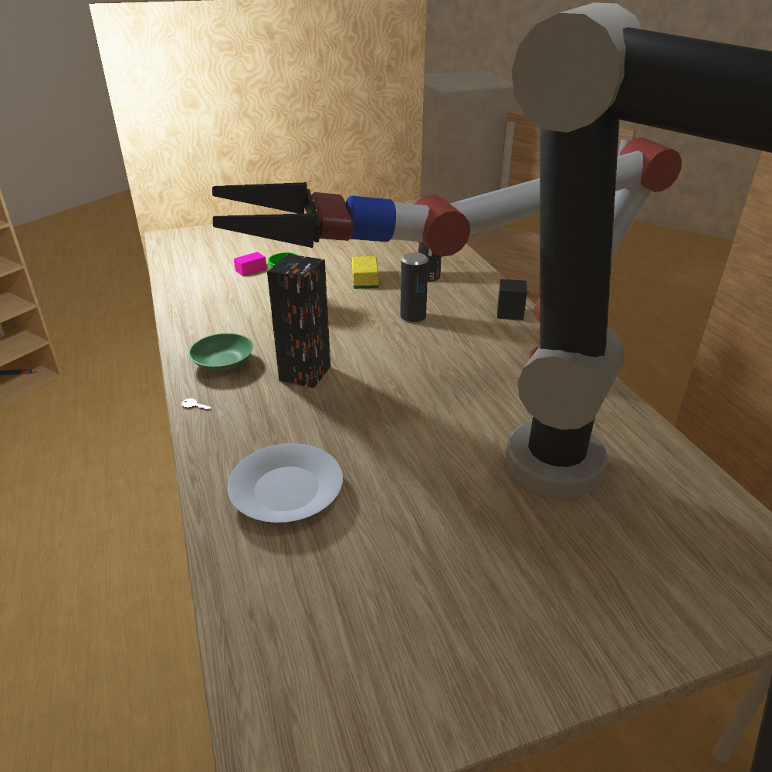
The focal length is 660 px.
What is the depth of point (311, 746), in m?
0.65
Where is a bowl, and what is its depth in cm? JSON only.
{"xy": [221, 351], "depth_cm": 124.7}
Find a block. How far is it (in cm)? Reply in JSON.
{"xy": [250, 263], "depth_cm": 151.7}
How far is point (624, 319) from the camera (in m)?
2.77
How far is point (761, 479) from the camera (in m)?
1.62
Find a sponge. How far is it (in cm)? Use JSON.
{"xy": [364, 272], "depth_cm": 145.2}
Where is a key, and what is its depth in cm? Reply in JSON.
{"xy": [192, 404], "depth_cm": 111.2}
